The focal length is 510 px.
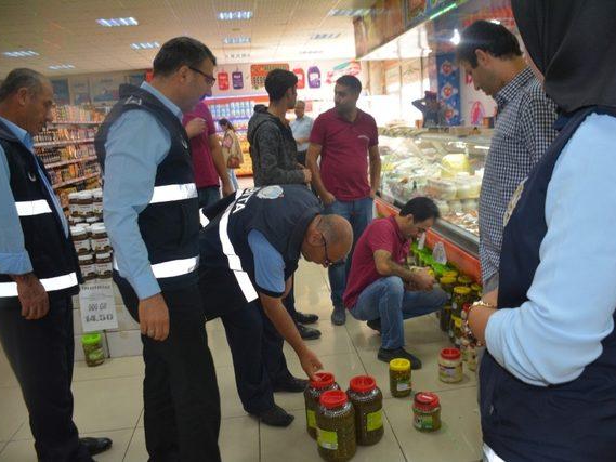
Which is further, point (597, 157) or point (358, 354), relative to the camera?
point (358, 354)

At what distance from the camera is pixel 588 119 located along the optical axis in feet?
2.41

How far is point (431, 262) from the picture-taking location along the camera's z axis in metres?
4.15

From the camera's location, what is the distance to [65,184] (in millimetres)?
9150

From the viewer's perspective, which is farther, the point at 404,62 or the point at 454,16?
the point at 404,62

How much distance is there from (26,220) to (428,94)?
4849 millimetres

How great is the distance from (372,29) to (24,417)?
7.65 metres

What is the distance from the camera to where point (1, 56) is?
1261cm

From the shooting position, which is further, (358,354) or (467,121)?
(467,121)

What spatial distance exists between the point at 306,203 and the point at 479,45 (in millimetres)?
976

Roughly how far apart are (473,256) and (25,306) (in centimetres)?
275

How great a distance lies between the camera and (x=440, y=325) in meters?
3.92

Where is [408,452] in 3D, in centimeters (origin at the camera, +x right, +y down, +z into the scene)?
(49, 108, 244)

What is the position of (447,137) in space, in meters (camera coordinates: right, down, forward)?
(1.19, -0.79, 4.27)

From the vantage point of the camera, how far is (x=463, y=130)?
3974 mm

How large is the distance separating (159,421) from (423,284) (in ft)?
6.42

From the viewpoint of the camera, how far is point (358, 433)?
2502 millimetres

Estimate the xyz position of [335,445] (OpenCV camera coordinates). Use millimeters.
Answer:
(126, 995, 2343)

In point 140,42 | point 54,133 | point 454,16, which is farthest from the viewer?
point 140,42

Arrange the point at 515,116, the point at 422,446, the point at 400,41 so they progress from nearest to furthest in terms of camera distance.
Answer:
1. the point at 515,116
2. the point at 422,446
3. the point at 400,41

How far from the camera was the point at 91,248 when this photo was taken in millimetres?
3756

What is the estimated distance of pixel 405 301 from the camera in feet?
11.5

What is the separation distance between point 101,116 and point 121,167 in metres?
12.0
